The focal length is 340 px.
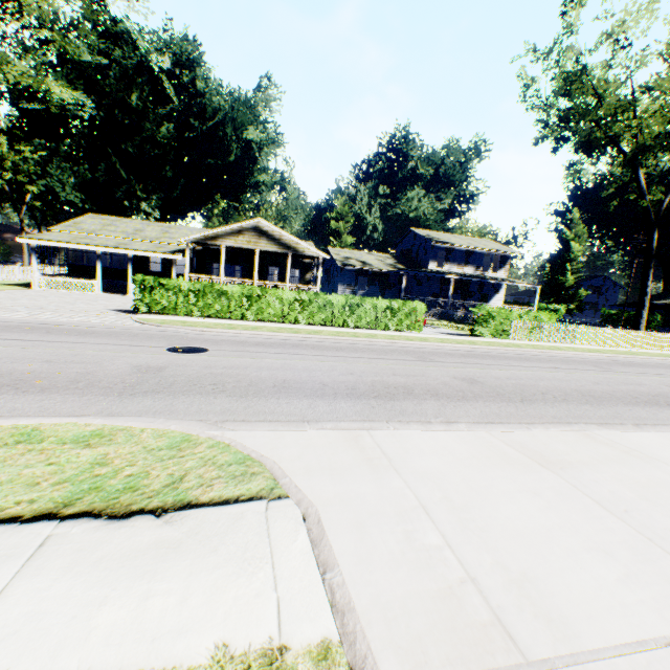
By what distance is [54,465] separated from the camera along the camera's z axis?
3443 millimetres

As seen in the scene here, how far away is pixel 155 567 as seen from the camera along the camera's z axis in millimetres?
2377

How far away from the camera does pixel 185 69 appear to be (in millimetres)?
45406

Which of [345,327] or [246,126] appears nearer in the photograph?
[345,327]

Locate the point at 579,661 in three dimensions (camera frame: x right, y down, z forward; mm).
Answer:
(1541, 2055, 2111)

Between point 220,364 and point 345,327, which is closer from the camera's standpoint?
point 220,364

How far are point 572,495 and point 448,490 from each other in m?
1.50

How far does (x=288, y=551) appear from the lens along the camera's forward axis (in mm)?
2648

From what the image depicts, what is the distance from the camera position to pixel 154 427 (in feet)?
14.7

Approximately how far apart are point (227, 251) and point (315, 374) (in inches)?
944

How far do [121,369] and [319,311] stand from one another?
1107 cm

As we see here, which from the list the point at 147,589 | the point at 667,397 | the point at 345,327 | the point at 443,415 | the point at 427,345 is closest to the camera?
the point at 147,589

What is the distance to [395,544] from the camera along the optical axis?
9.50 ft

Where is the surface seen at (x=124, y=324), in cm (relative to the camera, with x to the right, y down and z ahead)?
(-804, -42, 1277)

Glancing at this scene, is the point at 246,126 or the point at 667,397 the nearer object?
the point at 667,397

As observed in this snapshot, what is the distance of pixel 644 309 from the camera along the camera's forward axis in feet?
78.3

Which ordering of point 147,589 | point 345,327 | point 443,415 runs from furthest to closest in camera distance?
point 345,327 → point 443,415 → point 147,589

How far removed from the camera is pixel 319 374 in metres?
8.34

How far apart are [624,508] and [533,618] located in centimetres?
232

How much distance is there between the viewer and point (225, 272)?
1152 inches

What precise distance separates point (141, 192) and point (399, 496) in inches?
2352

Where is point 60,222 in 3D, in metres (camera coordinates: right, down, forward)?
(-44.99, -18.42, 54.84)

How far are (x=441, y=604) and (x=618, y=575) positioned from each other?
66.4 inches
